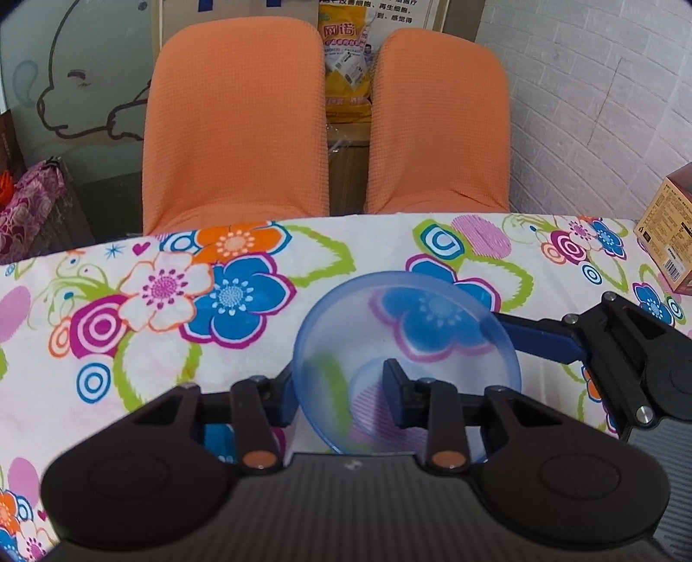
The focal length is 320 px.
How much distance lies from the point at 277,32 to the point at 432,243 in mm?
509

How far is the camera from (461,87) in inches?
23.50

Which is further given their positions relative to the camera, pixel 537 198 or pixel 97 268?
pixel 537 198

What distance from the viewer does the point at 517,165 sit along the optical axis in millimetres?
842

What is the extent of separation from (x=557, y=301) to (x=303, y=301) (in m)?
0.200

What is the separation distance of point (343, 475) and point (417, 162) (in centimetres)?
69.7

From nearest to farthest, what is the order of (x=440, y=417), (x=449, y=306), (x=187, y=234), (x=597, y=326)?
(x=440, y=417), (x=597, y=326), (x=449, y=306), (x=187, y=234)

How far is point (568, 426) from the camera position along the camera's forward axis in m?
0.062

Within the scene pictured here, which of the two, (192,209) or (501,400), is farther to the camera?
(192,209)

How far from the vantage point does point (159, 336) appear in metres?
0.163

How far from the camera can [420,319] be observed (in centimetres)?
15.1

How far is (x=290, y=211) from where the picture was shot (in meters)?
0.615

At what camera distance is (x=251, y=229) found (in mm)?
233

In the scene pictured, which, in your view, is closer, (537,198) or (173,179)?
(173,179)

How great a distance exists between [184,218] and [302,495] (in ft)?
2.166

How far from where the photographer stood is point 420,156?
0.657 meters

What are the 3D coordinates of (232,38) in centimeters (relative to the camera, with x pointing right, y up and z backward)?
(-22.7, 45.3, -42.2)

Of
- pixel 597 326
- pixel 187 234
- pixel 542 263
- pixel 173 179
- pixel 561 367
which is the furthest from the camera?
pixel 173 179

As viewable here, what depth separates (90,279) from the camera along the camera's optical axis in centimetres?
17.8

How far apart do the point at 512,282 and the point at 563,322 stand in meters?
0.114

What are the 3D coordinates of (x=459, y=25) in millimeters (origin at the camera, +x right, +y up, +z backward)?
(361, 930, -815)

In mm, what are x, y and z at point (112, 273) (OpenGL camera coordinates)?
(-180, 10, -186)

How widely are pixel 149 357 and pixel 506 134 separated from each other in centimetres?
83.1
